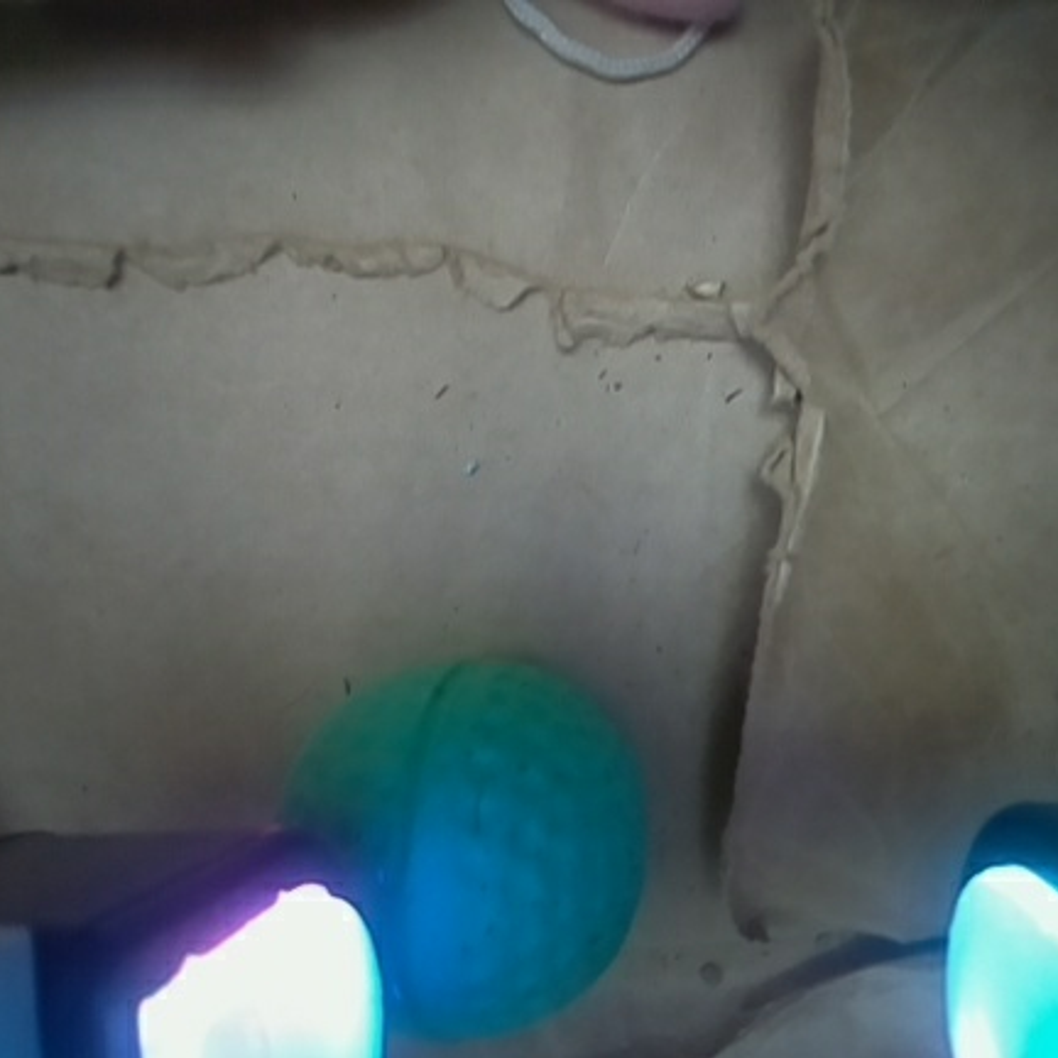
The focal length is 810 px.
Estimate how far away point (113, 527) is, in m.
0.094
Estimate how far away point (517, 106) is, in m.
0.093
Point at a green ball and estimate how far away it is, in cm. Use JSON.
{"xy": [476, 789], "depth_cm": 7.5}
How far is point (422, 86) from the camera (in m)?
0.091
